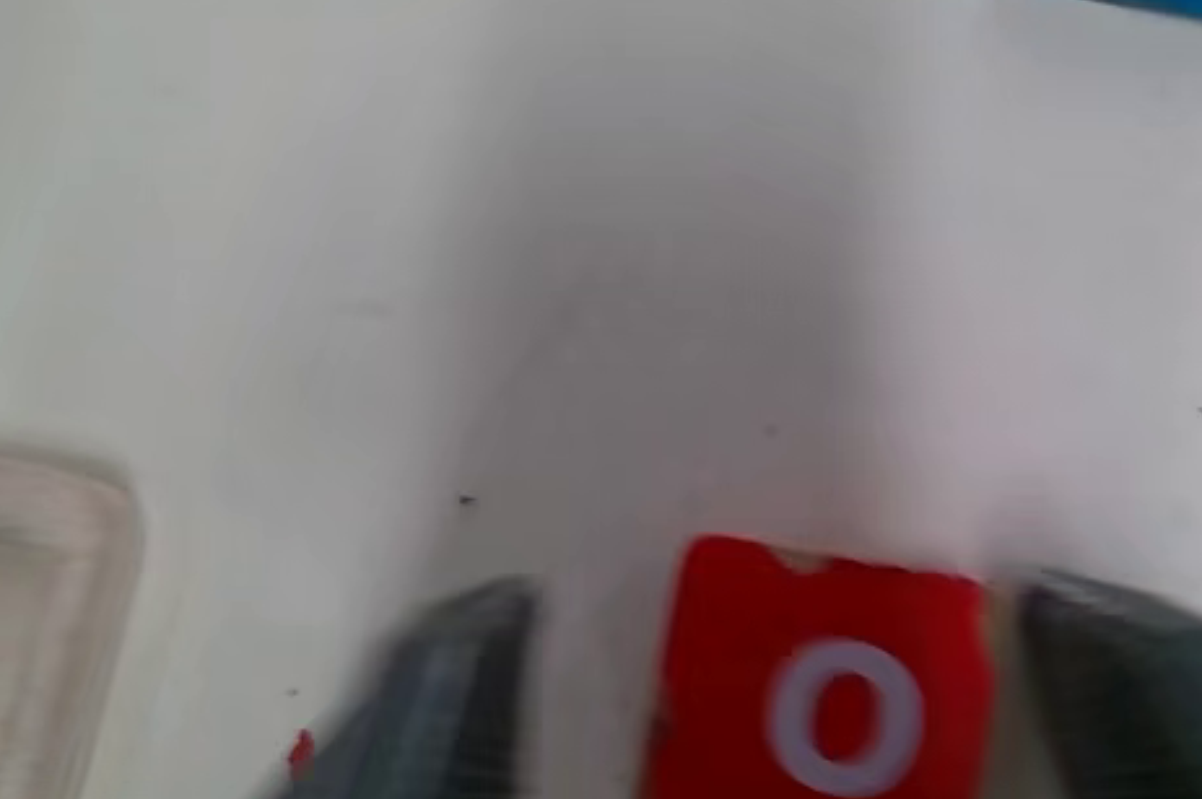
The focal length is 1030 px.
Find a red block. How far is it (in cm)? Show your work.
Location: (821, 725)
Edges: (659, 696), (984, 751)
Apparent size = sqrt((984 - 659)^2 + (751 - 696)^2) = 330 px
True size: about 3.1 cm
Depth = focal length * true size / apparent size = 1030 * 3.1 / 330 = 9.7 cm
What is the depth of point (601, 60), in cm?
12.6
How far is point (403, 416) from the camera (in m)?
0.121
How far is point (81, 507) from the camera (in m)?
0.121
